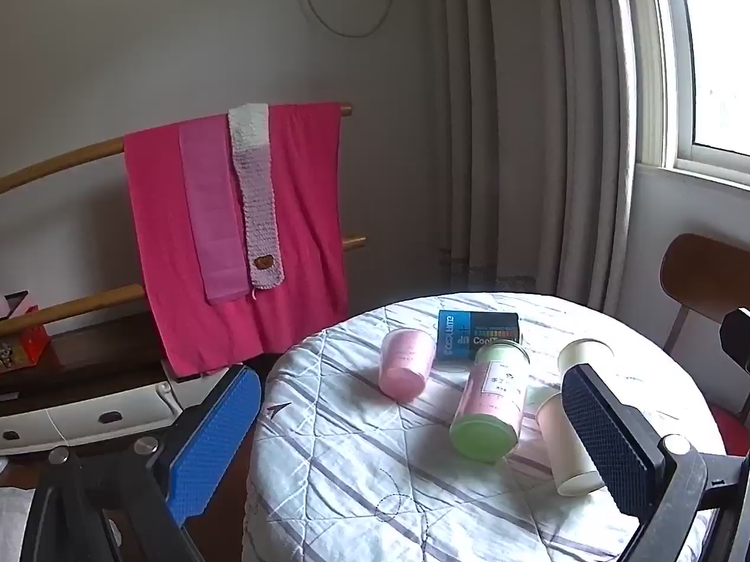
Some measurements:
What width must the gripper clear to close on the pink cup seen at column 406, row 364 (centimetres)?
6.0 centimetres
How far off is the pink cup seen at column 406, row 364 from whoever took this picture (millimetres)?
399 millimetres, roughly.
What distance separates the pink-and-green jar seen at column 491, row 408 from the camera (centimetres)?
30.7 centimetres.
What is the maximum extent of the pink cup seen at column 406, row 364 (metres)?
Around 0.091 metres long.
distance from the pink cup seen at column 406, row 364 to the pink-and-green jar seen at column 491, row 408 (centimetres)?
It comes to 12.2 centimetres.
